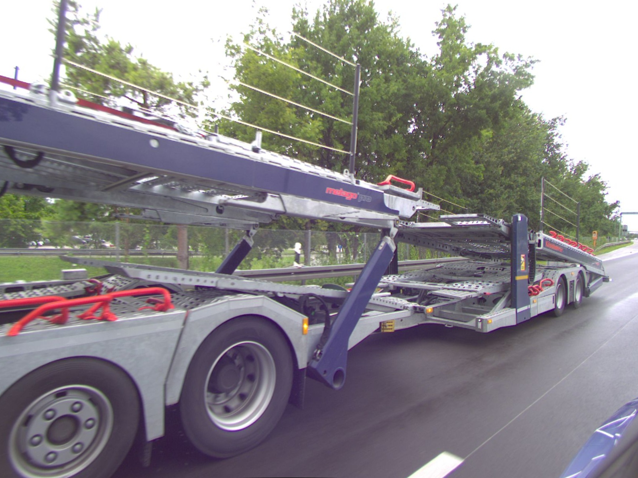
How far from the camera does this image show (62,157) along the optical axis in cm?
205

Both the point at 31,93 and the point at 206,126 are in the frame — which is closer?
the point at 31,93

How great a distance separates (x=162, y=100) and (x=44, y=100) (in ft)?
2.00

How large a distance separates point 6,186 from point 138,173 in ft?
7.86

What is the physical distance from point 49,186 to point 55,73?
238 cm

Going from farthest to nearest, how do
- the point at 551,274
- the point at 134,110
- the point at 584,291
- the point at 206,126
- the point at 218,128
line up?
the point at 584,291, the point at 551,274, the point at 218,128, the point at 206,126, the point at 134,110

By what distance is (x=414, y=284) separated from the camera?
689 centimetres

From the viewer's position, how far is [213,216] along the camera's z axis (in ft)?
17.0

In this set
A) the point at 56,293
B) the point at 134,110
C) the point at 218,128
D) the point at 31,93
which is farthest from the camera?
the point at 56,293

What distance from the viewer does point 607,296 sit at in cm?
1056

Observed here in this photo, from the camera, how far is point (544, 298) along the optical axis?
7.01m

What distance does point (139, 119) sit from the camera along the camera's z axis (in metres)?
2.21

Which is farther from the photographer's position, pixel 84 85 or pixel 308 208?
pixel 308 208

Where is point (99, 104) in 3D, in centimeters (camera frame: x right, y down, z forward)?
(-116, -69, 201)

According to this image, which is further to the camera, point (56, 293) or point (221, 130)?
point (56, 293)

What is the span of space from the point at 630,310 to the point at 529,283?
3.58 m

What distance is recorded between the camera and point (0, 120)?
5.69 feet

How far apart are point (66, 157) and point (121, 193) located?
2567mm

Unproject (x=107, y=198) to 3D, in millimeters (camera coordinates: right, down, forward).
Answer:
(-2367, -439, 4253)

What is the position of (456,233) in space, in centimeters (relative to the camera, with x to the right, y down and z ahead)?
(277, -11, 824)

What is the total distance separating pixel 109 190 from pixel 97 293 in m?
1.25

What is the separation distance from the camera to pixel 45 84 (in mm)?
1879

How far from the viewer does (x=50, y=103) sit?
1869 millimetres
